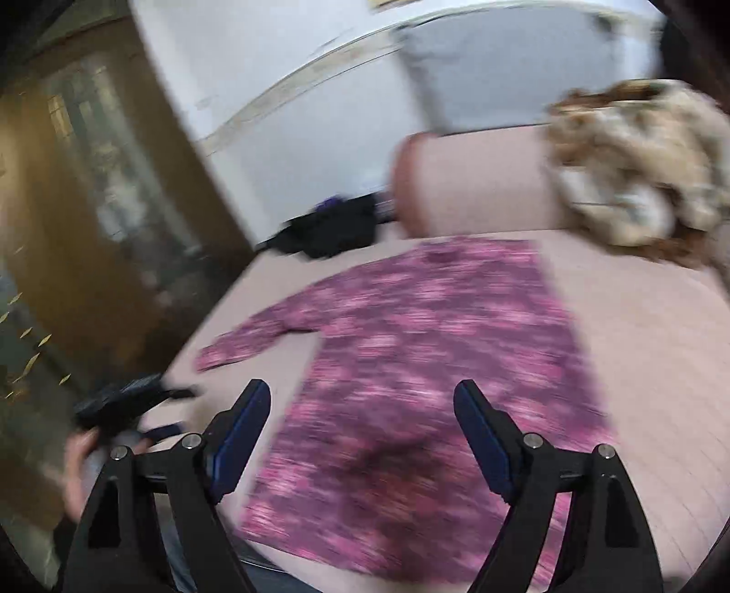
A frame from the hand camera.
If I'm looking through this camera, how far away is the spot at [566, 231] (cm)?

50.1 centimeters

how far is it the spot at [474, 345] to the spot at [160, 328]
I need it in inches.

46.1 inches

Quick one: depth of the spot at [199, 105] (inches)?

37.4 inches

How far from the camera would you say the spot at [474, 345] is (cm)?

36.9 centimeters

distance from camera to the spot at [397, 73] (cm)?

66.4 centimeters

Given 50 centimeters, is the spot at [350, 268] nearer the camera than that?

no

